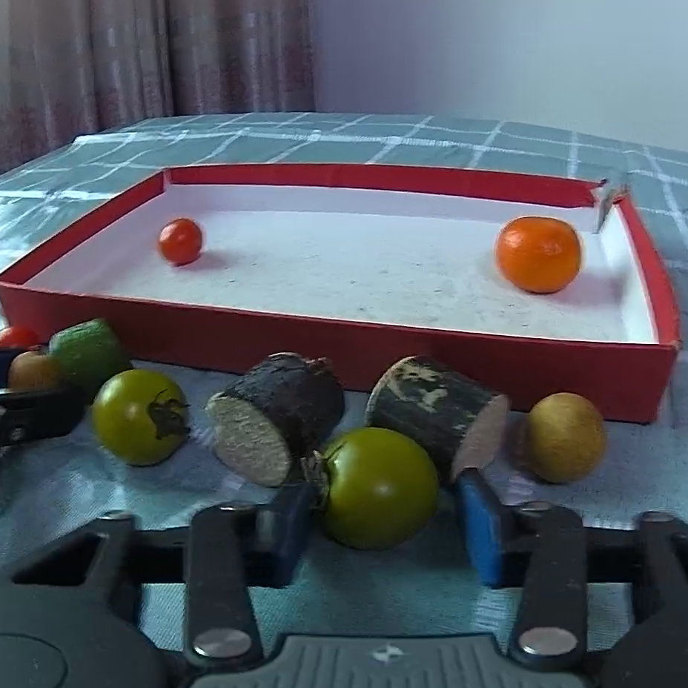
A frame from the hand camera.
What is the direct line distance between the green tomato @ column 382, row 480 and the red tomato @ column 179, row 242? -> 21.6 cm.
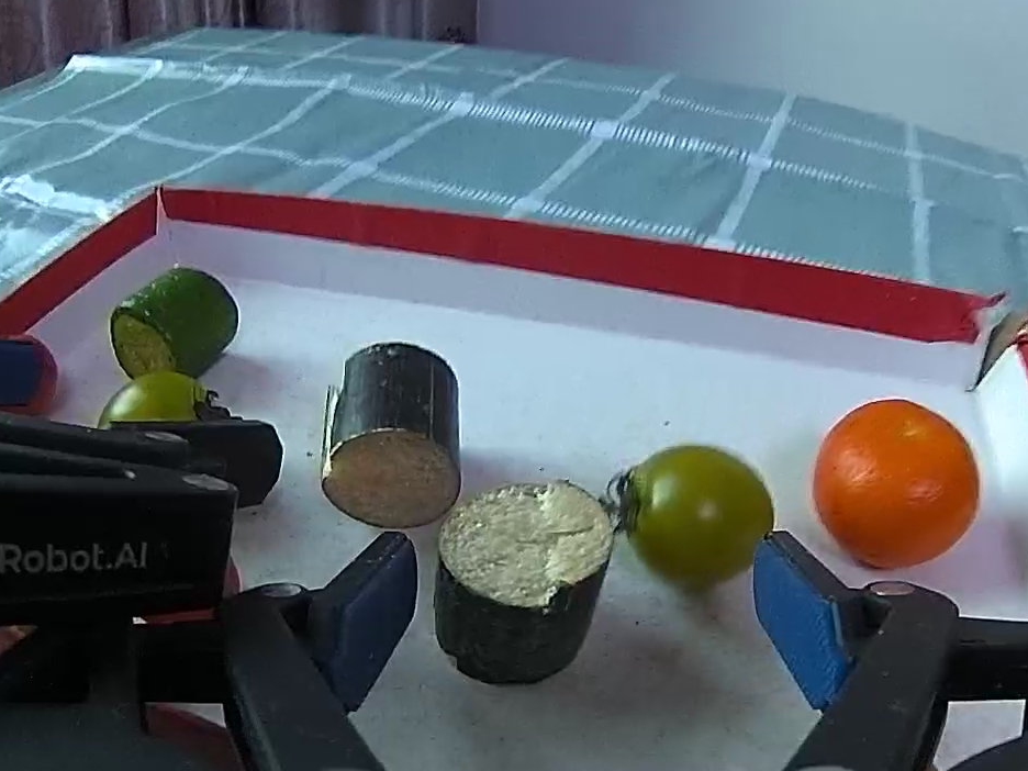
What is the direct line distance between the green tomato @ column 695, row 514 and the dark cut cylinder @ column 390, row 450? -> 6.9 cm.
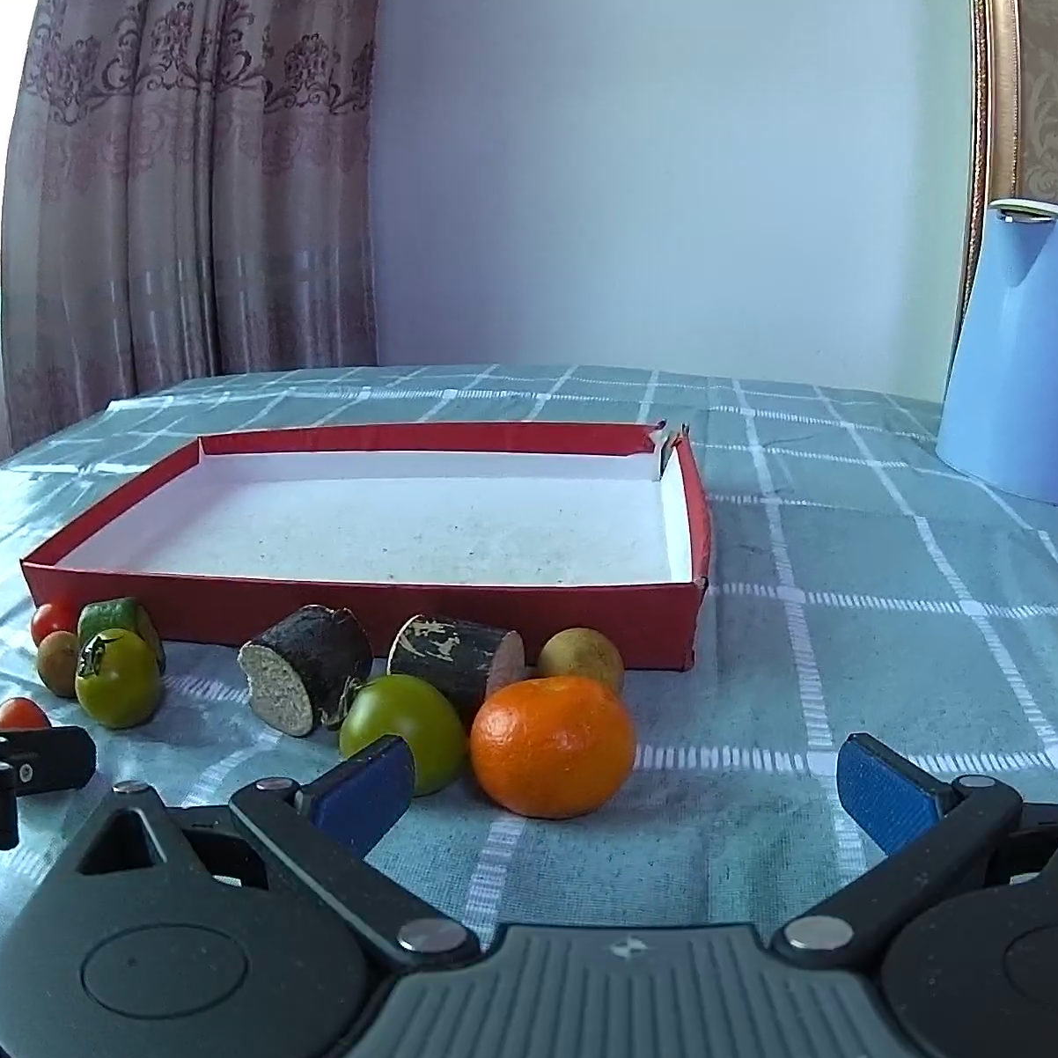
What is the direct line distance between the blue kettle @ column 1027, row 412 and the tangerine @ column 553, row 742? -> 44.2 cm.
